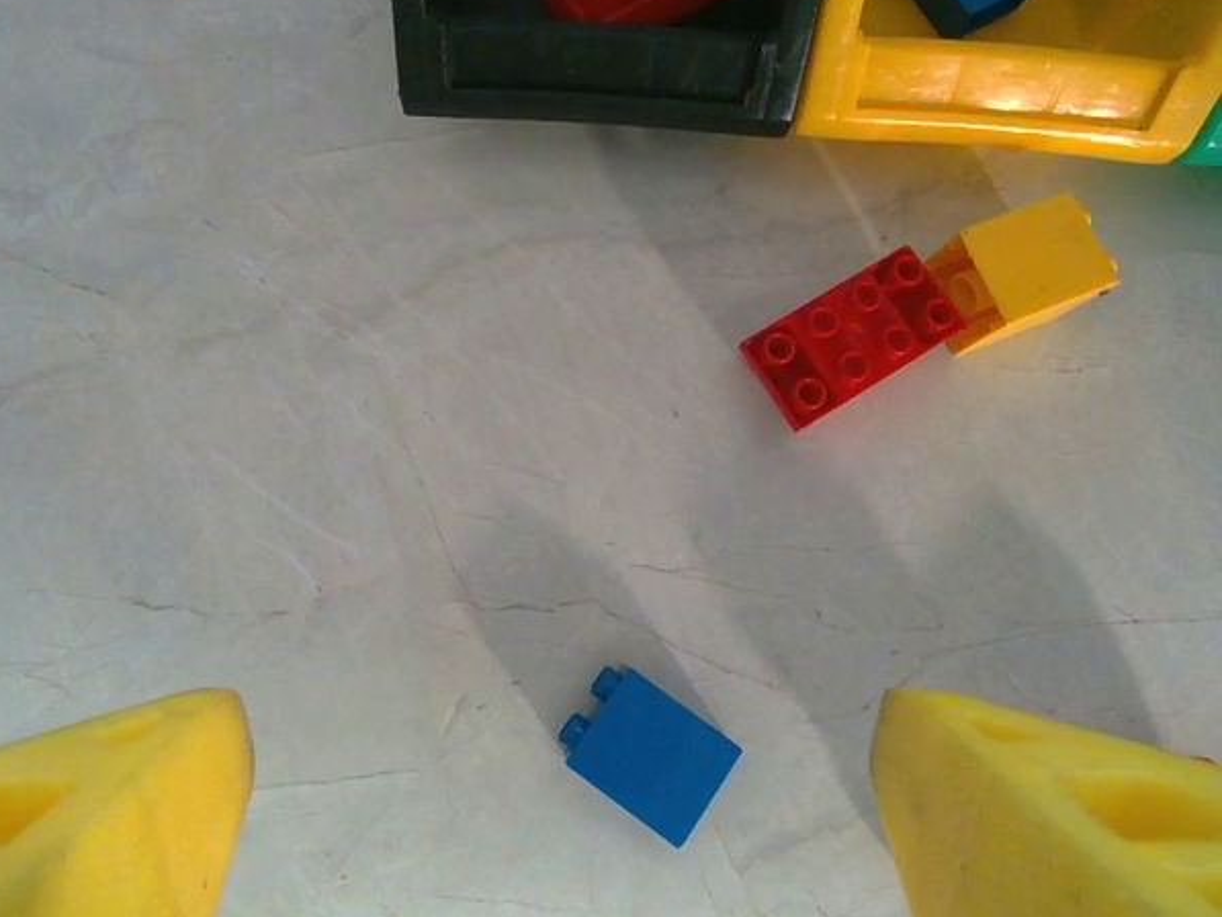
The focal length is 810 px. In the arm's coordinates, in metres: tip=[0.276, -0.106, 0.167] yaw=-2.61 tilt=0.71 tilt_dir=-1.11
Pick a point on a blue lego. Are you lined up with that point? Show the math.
Blue lego: at (645, 750)
Where the gripper would land, going straight down: (530, 674)
Gap right in the picture ≈ 0.031 m
Gap up in the picture ≈ -0.020 m
Picture right, in the arm's axes = (cos(yaw), sin(yaw)) = (cos(-2.61), sin(-2.61)) = (-0.862, -0.507)
Picture up, in the arm's axes = (-sin(yaw), cos(yaw)) = (0.507, -0.862)
Move = gap right × picture right + gap up × picture up = 0.031 × (-0.862, -0.507) + (-0.020) × (0.507, -0.862) = (-0.037, 0.002) m
Goal = tip + move = (0.276, -0.106) + (-0.037, 0.002) = (0.239, -0.104) m
Distance to move = √((-0.037)² + 0.002²) = 0.037 m
Lined up (within 0.02 m)? 0.037 ≥ 0.02, so no
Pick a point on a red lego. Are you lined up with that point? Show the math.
Red lego: at (883, 316)
Where the gripper would land, going straight down: (530, 674)
Gap right in the picture ≈ 0.105 m
Gap up in the picture ≈ 0.104 m
Picture right, in the arm's axes = (cos(yaw), sin(yaw)) = (cos(-2.61), sin(-2.61)) = (-0.862, -0.507)
Picture up, in the arm's axes = (-sin(yaw), cos(yaw)) = (0.507, -0.862)
Move = gap right × picture right + gap up × picture up = 0.105 × (-0.862, -0.507) + 0.104 × (0.507, -0.862) = (-0.038, -0.143) m
Goal = tip + move = (0.276, -0.106) + (-0.038, -0.143) = (0.238, -0.249) m
Distance to move = √((-0.038)² + (-0.143)²) = 0.148 m
Lined up (within 0.02 m)? 0.148 ≥ 0.02, so no
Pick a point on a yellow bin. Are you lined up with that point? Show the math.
Yellow bin: at (1106, 64)
Where the gripper would land, going straight down: (530, 674)
Gap right in the picture ≈ 0.165 m
Gap up in the picture ≈ 0.171 m
Picture right, in the arm's axes = (cos(yaw), sin(yaw)) = (cos(-2.61), sin(-2.61)) = (-0.862, -0.507)
Picture up, in the arm's axes = (-sin(yaw), cos(yaw)) = (0.507, -0.862)
Move = gap right × picture right + gap up × picture up = 0.165 × (-0.862, -0.507) + 0.171 × (0.507, -0.862) = (-0.056, -0.231) m
Goal = tip + move = (0.276, -0.106) + (-0.056, -0.231) = (0.220, -0.337) m
Distance to move = √((-0.056)² + (-0.231)²) = 0.238 m
Lined up (within 0.02 m)? 0.238 ≥ 0.02, so no
